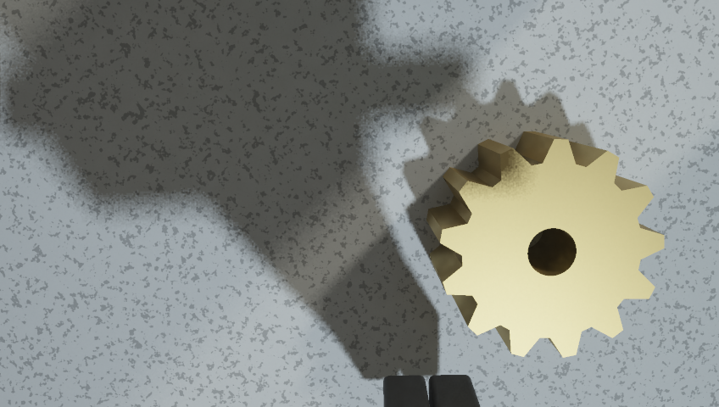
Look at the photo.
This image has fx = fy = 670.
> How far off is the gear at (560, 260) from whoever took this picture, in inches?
5.4 inches, roughly.
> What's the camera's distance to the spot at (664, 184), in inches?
It's 6.0 inches away.
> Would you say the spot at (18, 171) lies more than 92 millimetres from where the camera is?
Yep
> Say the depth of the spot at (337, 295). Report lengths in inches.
The depth is 6.1 inches.
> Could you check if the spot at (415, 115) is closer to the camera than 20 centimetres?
Yep
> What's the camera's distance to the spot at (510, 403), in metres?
I'd say 0.161 metres.
